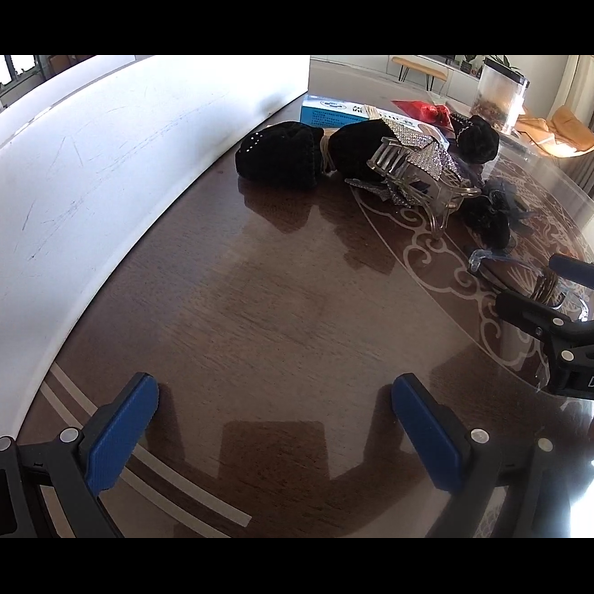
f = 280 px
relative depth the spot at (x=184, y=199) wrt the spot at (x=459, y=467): 114 millimetres
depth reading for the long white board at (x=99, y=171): 100 millimetres
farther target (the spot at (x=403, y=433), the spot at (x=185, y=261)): the spot at (x=185, y=261)
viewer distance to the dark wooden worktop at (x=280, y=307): 134 millimetres
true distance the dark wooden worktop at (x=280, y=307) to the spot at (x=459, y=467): 103 millimetres
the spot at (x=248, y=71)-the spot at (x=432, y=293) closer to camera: the spot at (x=432, y=293)
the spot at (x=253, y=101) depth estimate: 203 millimetres
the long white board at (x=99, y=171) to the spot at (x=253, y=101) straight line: 164 millimetres
